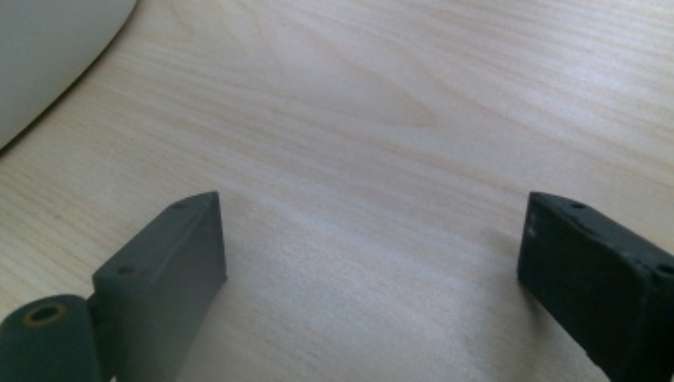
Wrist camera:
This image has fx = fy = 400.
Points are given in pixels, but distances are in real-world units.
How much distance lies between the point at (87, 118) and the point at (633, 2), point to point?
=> Around 21.9 cm.
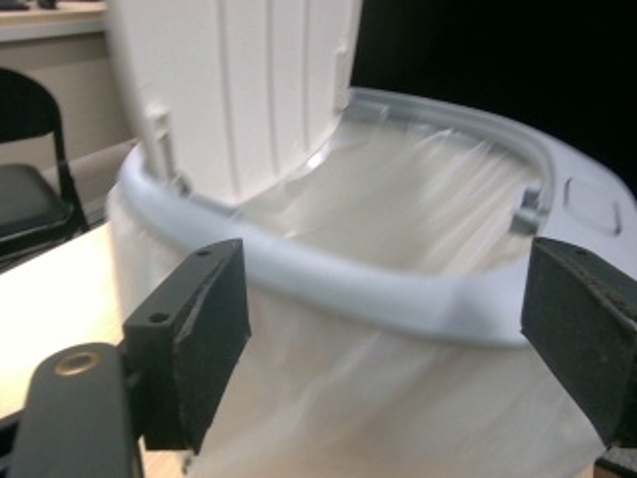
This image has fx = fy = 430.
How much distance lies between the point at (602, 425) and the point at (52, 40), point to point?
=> Around 181.1 cm.
